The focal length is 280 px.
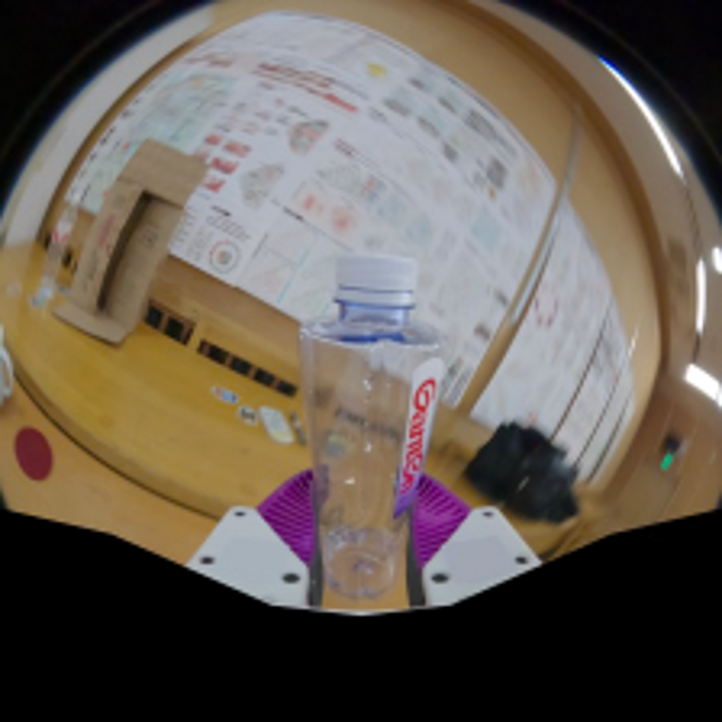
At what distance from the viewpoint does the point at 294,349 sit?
2.542 feet

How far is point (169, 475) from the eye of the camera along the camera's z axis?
0.265 m

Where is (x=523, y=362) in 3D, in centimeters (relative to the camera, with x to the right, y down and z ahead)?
(70.6, 1.1, 108.3)

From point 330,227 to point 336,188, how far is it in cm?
11.6

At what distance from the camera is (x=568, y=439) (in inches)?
60.66

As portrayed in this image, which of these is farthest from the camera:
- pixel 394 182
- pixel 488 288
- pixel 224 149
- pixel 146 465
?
pixel 488 288

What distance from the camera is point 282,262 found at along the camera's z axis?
2.232ft

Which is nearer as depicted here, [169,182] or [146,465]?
[146,465]

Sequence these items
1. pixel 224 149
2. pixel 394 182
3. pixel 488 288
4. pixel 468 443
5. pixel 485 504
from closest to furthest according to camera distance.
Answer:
pixel 224 149 < pixel 394 182 < pixel 485 504 < pixel 488 288 < pixel 468 443

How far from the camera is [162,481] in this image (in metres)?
0.258

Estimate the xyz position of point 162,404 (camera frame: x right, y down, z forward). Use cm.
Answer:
(-32.9, 7.4, 37.7)

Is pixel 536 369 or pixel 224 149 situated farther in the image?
pixel 536 369

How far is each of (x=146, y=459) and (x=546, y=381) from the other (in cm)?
153.2

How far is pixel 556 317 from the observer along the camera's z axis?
1097 millimetres

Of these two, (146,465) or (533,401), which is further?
(533,401)

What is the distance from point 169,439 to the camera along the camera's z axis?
0.320 metres

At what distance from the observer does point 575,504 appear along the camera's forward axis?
3.173 ft

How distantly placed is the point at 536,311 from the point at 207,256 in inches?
48.11

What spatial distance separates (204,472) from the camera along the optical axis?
1.039ft

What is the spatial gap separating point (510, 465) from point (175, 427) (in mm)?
901

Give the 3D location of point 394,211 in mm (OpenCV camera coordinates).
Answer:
(96, -427, 727)

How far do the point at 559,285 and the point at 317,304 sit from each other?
1.112 meters

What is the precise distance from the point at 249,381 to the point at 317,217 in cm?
46.6
